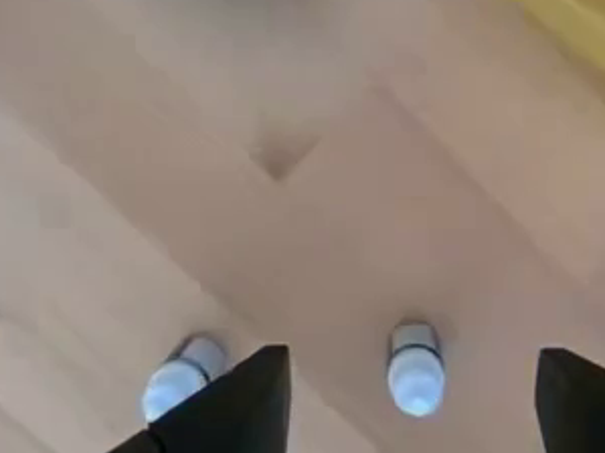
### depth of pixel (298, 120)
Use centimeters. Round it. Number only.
22

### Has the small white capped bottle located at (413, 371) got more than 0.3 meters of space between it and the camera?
nope

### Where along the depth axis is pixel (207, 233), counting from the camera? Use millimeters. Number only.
235

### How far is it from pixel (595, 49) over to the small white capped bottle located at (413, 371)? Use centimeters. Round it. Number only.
12

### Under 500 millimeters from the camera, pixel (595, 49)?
yep

